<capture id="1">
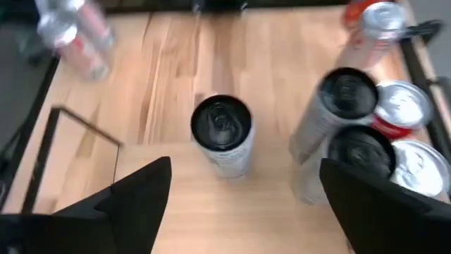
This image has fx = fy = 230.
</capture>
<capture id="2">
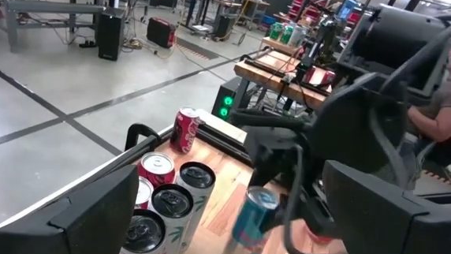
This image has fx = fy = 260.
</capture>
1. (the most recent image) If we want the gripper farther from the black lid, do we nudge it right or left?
right
